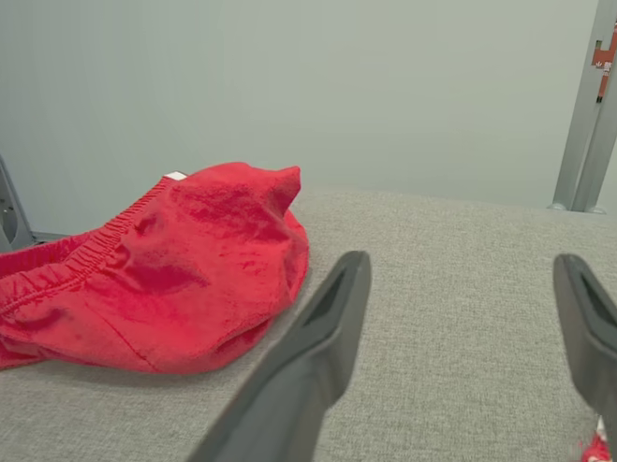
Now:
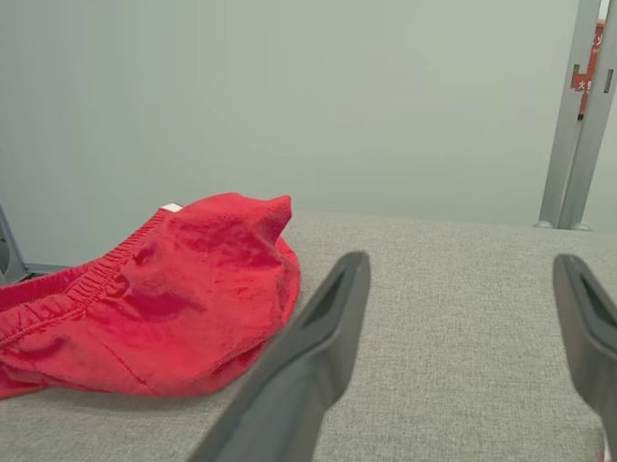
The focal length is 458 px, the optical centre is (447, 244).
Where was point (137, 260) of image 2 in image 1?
[138, 230]
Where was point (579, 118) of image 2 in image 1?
[598, 100]
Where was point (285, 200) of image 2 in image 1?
[293, 171]
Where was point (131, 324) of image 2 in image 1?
[131, 296]
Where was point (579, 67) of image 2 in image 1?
[601, 44]
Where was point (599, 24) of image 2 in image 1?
out of view
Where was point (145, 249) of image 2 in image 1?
[147, 218]
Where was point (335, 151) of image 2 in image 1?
[346, 126]
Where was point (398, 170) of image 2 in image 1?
[410, 147]
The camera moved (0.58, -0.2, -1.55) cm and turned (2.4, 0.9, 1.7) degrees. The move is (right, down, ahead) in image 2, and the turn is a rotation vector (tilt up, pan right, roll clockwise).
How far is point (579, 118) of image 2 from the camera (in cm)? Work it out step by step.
Same point in image 1: (598, 100)
Lens distortion: small
Without the rotation = (598, 100) rotated by (-2.4, -0.9, -1.7) degrees = (584, 117)
Shift in x = 584 - 579 = 5 px, too small to triangulate
Depth ≈ 71.7 cm
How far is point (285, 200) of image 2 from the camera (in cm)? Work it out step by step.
Same point in image 1: (293, 171)
Lens distortion: small
Without the rotation = (293, 171) rotated by (-2.4, -0.9, -1.7) degrees = (284, 195)
Shift in y = 195 - 200 = -5 px, too small to triangulate
Depth ≈ 29.2 cm
